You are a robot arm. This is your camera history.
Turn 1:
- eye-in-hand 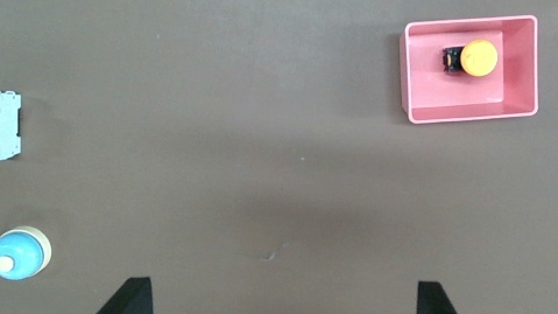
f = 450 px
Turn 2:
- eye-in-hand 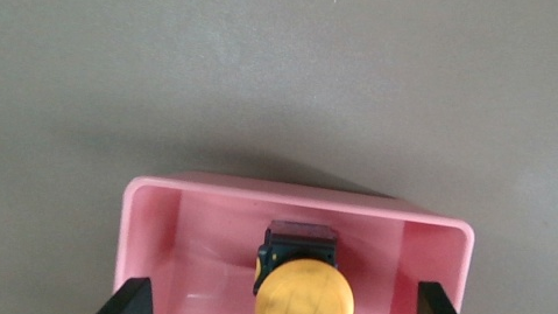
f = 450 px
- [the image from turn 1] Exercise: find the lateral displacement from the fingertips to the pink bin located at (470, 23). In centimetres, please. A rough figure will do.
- Close to 18cm right.
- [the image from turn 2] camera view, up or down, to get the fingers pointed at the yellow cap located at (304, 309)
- The answer is down.
